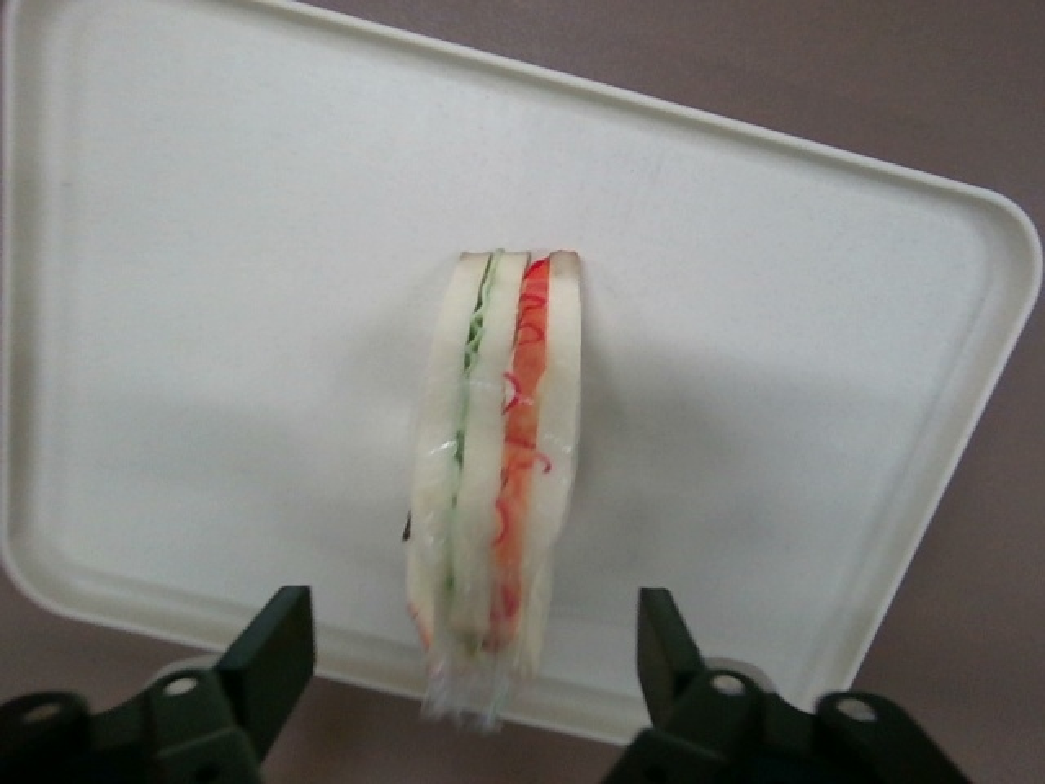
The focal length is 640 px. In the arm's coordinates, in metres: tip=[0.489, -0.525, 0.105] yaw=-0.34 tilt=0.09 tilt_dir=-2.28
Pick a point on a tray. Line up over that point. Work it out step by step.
Tray: at (249, 183)
Where the gripper would land: (486, 566)
Gap right in the picture ≈ -0.096 m
Gap up in the picture ≈ 0.112 m
Picture right, in the arm's axes = (cos(yaw), sin(yaw)) = (cos(-0.34), sin(-0.34)) = (0.943, -0.333)
Picture up, in the arm's axes = (-sin(yaw), cos(yaw)) = (0.333, 0.943)
Move = gap right · picture right + gap up · picture up = -0.096 · (0.943, -0.333) + 0.112 · (0.333, 0.943) = (-0.053, 0.138) m
Target = tip + move = (0.489, -0.525) + (-0.053, 0.138) = (0.436, -0.387) m
Length of the move = √((-0.053)² + 0.138²) = 0.148 m
Already lined up (within 0.02 m)? 0.148 ≥ 0.02, so no
